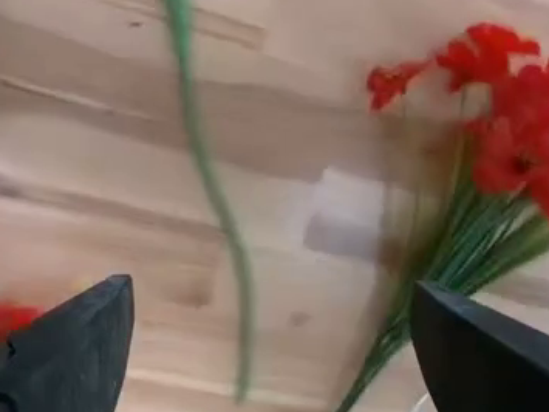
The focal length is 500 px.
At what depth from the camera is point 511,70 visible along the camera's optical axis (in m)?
0.274

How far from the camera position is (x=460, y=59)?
0.265 metres

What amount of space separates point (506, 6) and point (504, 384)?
0.828 ft

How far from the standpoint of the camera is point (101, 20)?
0.754 ft

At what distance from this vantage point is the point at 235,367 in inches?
10.64

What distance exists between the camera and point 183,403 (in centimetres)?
26.6

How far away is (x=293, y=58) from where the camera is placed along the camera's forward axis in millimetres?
254

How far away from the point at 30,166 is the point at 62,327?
181 mm

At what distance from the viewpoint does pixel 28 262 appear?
236mm

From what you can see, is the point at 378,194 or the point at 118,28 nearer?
the point at 118,28

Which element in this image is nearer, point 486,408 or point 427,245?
point 486,408

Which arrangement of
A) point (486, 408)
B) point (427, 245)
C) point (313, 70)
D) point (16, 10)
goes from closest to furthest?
1. point (486, 408)
2. point (16, 10)
3. point (313, 70)
4. point (427, 245)

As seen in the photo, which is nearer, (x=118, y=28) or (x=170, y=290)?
(x=118, y=28)

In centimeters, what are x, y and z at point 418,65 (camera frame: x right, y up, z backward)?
(7.4, 7.2, -26.7)

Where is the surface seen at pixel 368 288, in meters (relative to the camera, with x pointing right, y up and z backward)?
(0.052, -0.046, -0.282)

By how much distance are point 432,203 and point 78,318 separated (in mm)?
236

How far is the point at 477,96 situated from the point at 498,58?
0.074 ft

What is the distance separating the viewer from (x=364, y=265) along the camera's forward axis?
0.279m

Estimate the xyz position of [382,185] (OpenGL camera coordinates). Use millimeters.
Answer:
(57, 11, -275)

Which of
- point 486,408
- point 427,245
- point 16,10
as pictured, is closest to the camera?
point 486,408

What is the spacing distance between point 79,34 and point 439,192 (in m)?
0.203

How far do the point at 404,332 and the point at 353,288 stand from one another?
3.9 cm

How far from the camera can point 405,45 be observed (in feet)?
0.874
